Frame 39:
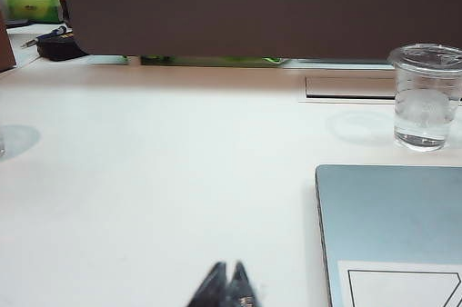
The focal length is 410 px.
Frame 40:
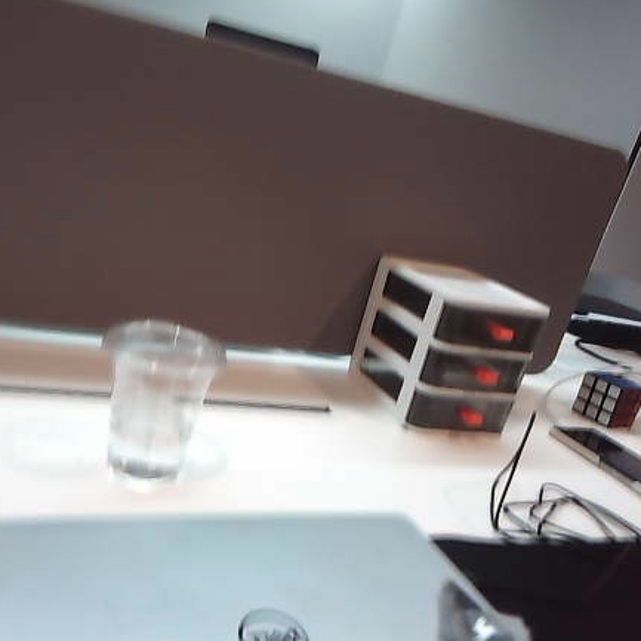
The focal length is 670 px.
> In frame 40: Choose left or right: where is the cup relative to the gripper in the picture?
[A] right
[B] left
B
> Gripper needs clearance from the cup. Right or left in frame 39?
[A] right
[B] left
B
